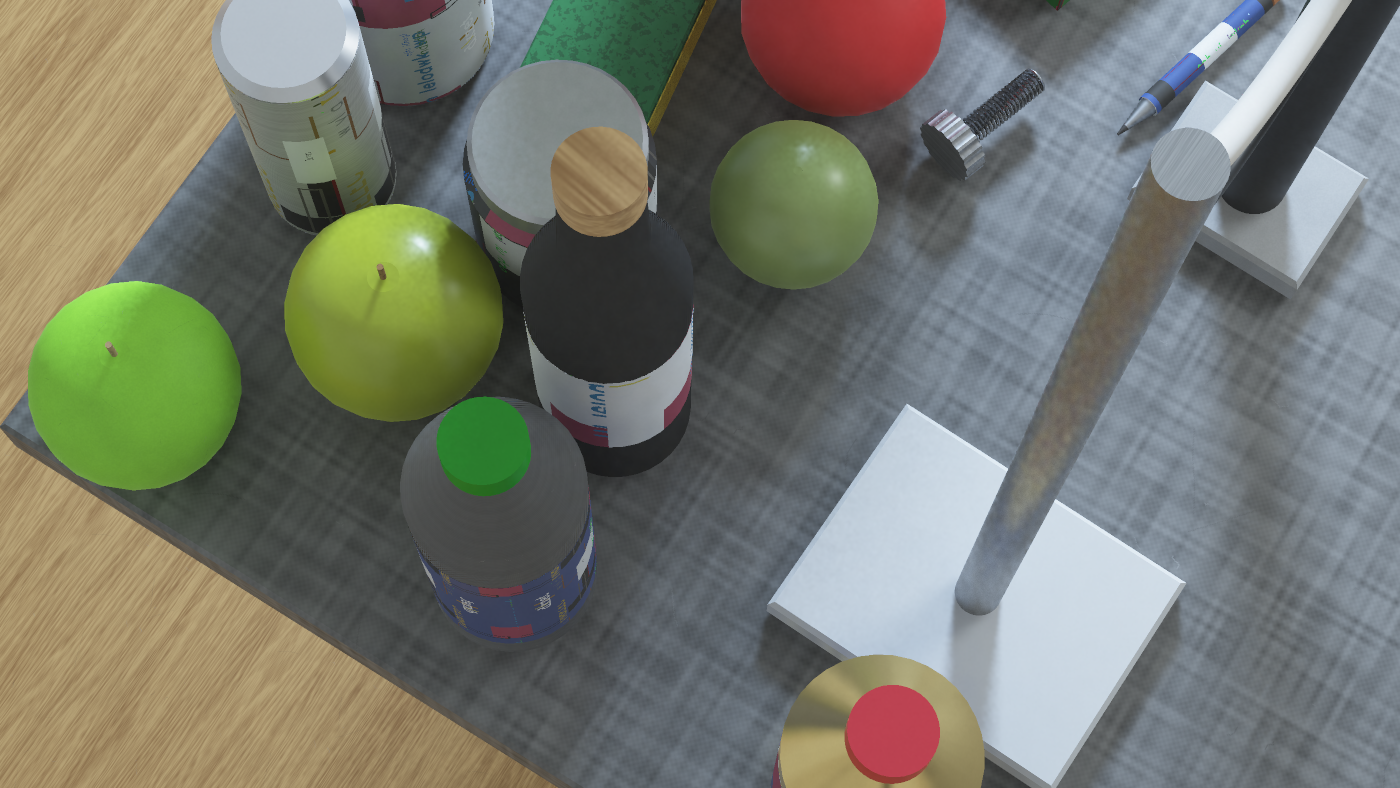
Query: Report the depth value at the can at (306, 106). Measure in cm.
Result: Roughly 87.5 cm
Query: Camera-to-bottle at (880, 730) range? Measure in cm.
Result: Roughly 78.5 cm
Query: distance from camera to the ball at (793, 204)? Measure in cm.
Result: Roughly 93.0 cm
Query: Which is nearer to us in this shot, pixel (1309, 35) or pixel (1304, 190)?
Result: Pixel (1309, 35)
